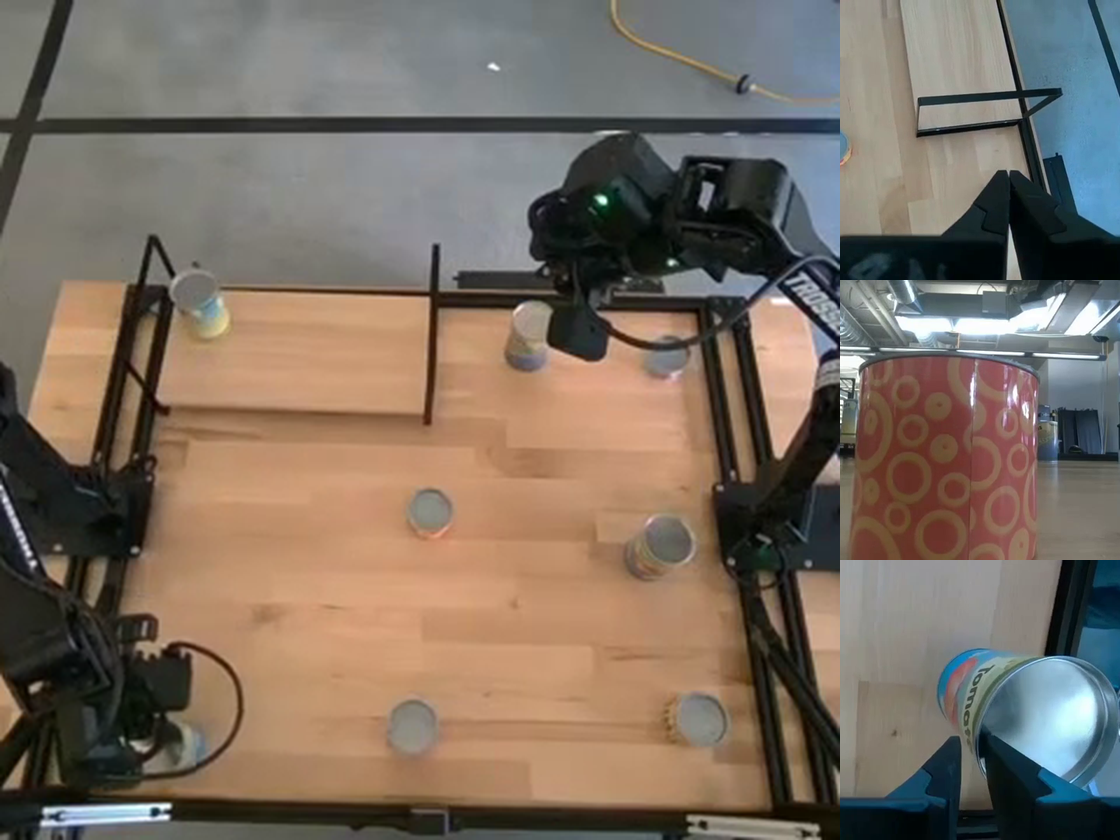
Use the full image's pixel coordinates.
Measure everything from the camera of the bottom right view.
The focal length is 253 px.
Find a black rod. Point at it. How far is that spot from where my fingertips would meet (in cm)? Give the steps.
Where the fingertips would meet: pixel (969, 746), depth ~ 11.0 cm
Black rod: pixel (1075, 607), depth ~ 18.5 cm
Ahead = object depth - fingertip depth = 18.5 - 11.0 = 7.5 cm
Right of the fingertips ~ 8.5 cm
Down from the fingertips ~ -9.0 cm
Straight-line distance = sqrt(ahead**2 + right**2 + down**2) = sqrt(7.5**2 + 8.5**2 + (-9.0)**2) = 14.5 cm
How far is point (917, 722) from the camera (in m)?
0.193
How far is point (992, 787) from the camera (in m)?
0.088
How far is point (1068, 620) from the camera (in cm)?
18.6
